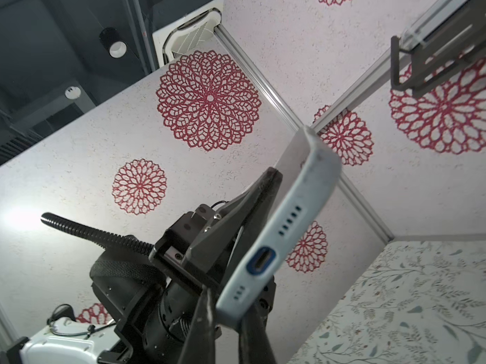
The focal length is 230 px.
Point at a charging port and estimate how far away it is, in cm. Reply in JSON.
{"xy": [259, 259], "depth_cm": 7.6}
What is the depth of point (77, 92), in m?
2.46
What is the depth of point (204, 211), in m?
0.22
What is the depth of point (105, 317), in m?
0.65
